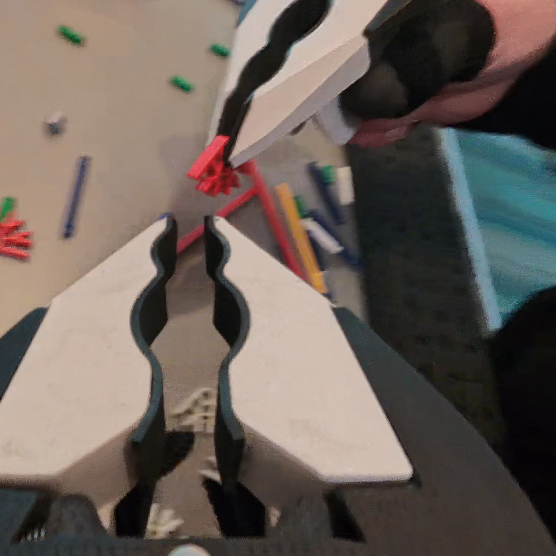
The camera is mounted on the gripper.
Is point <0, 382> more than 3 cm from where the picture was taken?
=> yes
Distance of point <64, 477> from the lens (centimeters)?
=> 5.9 cm
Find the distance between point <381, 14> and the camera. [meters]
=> 0.168 m
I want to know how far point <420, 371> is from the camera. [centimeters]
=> 31.5 cm
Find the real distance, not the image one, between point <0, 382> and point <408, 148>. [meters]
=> 0.392 m
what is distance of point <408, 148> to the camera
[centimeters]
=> 40.7 cm
